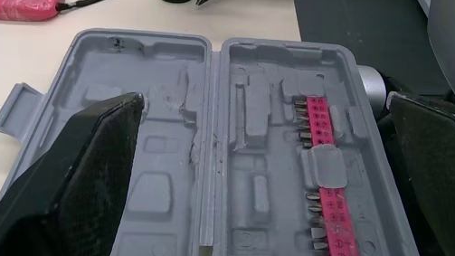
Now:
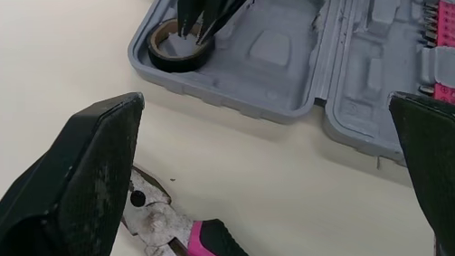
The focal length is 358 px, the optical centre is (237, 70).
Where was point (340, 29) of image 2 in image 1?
[216, 156]
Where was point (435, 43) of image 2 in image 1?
[311, 143]
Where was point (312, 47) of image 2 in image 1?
[192, 183]
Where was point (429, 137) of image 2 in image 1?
on the gripper
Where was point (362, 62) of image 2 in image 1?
[246, 184]
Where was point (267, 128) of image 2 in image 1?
out of view
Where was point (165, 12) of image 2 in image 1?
hidden
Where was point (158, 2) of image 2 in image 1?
[12, 178]
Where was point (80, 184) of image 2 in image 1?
on the gripper
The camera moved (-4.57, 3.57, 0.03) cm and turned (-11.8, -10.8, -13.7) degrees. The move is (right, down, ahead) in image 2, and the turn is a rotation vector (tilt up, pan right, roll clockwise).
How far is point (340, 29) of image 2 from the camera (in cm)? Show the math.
Same point in image 1: (216, 156)
Lens distortion: small
Without the rotation = (216, 156) rotated by (11.8, 10.8, 13.7) degrees = (272, 82)
Parallax in x = 272 - 340 = -68 px
Pixels from centre = 272 - 237 = 35 px
Depth = (focal length · move right - pixels from centre · move ahead) / parallax = (358 · (-4.57) - 35 · 0.03) / (-68) = (-1636.06 - 1.05) / (-68) = -1637.11 / (-68) = 24.1 cm
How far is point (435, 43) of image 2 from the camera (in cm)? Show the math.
Same point in image 1: (311, 143)
Lens distortion: small
Without the rotation = (311, 143) rotated by (11.8, 10.8, 13.7) degrees = (370, 95)
Parallax in x = 370 - 435 = -65 px
Pixels from centre = 370 - 237 = 133 px
Depth = (focal length · move right - pixels from centre · move ahead) / parallax = (358 · (-4.57) - 133 · 0.03) / (-65) = (-1636.06 - 3.99) / (-65) = -1640.05 / (-65) = 25.2 cm
